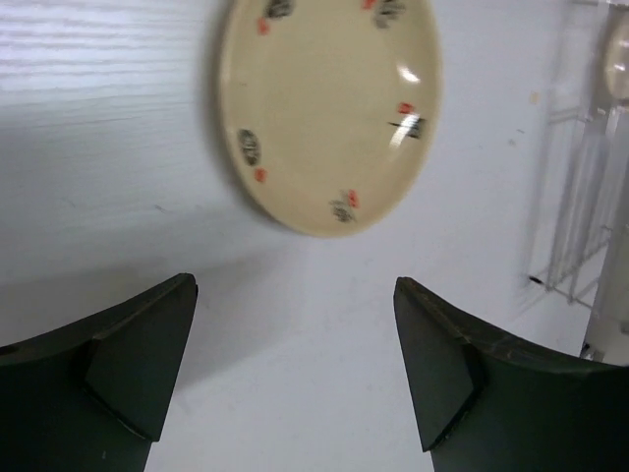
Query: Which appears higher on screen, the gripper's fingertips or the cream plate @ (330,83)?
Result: The cream plate @ (330,83).
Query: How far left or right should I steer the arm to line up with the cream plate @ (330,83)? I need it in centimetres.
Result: Right by 1.7 cm.
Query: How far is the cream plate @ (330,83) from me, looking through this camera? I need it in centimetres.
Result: 20.9 cm.
